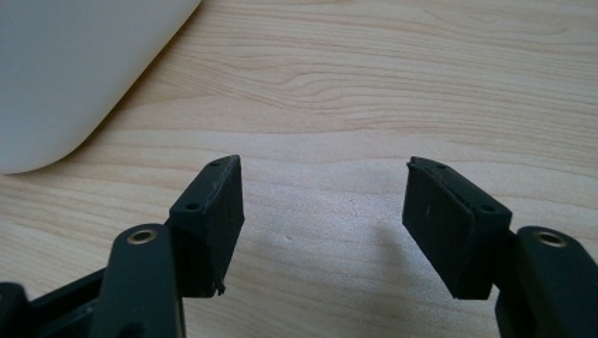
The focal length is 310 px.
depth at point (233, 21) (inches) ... 7
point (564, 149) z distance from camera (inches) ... 5
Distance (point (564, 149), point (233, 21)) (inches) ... 7
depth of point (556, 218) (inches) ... 5
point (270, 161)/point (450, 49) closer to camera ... point (270, 161)
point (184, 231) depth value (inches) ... 3
